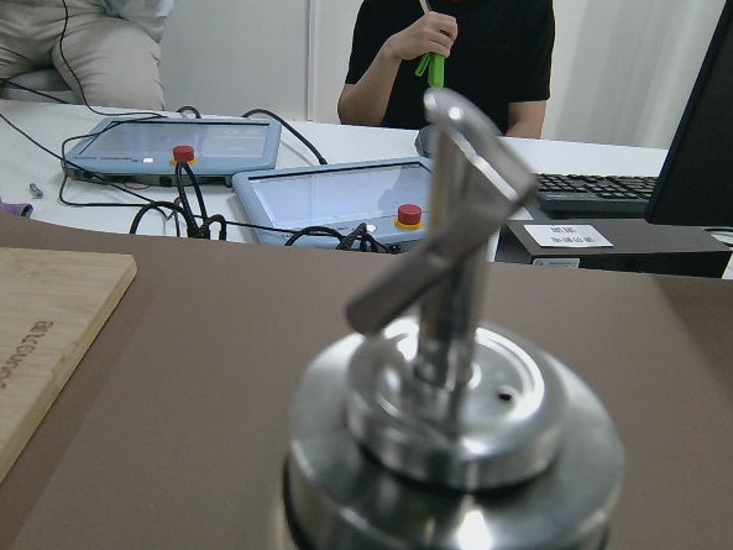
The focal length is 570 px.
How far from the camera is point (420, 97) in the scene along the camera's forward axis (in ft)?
4.210

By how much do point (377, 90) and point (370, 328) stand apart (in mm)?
1152

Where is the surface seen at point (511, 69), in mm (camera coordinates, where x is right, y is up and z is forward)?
(324, 460, 1281)

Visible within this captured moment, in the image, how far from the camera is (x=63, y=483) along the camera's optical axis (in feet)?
0.861

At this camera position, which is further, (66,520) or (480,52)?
(480,52)

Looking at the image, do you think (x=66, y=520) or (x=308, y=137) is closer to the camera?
(x=66, y=520)

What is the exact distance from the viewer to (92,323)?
0.342 m

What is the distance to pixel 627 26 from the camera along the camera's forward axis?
2.182m

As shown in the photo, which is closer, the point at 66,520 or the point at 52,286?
the point at 66,520

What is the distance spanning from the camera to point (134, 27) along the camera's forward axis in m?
1.365

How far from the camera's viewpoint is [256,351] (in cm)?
35.3

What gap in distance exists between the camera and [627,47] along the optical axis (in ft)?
7.288

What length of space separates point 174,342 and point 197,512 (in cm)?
12.5

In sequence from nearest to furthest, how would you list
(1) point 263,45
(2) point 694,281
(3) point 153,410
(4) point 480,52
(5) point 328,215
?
1. (3) point 153,410
2. (2) point 694,281
3. (5) point 328,215
4. (4) point 480,52
5. (1) point 263,45

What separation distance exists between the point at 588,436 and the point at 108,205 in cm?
70.0

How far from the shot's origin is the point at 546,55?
1.288 meters

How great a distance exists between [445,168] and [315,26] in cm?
221.2

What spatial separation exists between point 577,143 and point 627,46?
1.413 m

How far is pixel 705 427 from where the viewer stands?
12.84 inches

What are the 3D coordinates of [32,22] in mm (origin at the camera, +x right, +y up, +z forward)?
(-775, 586, 1311)

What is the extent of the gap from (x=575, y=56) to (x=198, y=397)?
2325mm

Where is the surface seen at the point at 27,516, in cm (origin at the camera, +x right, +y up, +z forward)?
(-14.7, -10.5, 24.7)

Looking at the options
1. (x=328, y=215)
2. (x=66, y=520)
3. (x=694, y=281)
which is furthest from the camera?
(x=328, y=215)
